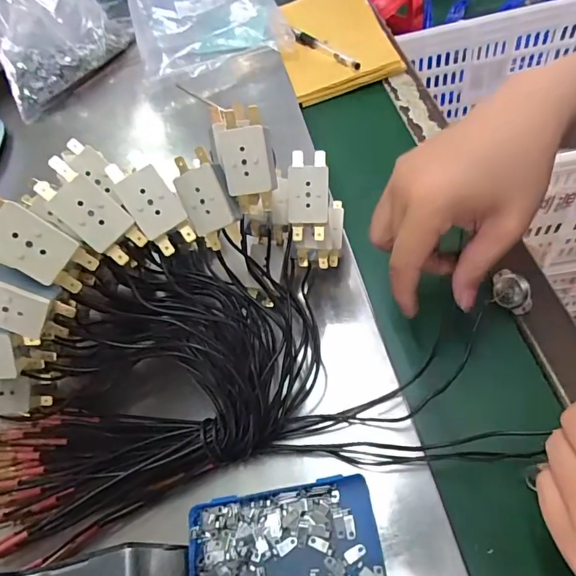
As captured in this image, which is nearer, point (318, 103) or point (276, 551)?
point (276, 551)

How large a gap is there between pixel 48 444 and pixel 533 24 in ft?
3.175

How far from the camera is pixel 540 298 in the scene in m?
0.321

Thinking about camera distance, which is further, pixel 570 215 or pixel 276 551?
pixel 570 215

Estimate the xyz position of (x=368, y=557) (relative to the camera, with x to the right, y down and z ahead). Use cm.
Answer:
(4.7, 15.7, 24.8)

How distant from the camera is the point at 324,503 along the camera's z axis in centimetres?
26.8

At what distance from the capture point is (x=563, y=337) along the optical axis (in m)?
0.307

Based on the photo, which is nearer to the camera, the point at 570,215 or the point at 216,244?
the point at 216,244

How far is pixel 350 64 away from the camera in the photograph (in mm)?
508

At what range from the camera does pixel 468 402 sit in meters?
0.341

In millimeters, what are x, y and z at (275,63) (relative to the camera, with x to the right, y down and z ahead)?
(-14, -267, 533)

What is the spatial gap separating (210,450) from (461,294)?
7.51 inches

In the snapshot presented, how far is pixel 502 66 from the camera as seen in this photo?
859 mm

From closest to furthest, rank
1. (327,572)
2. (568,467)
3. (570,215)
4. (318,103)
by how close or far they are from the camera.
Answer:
1. (568,467)
2. (327,572)
3. (318,103)
4. (570,215)

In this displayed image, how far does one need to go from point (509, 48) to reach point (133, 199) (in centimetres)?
86.8

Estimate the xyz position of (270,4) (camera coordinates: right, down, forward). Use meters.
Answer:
(-0.022, -0.377, 0.598)

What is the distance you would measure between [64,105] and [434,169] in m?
0.537

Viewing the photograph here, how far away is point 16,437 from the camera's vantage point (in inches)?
12.31

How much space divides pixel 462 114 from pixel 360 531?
94.1cm

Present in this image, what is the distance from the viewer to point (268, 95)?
509mm

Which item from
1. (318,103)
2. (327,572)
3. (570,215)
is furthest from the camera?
(570,215)

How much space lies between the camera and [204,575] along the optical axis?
25.8 centimetres

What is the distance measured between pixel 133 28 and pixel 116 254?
0.518 metres
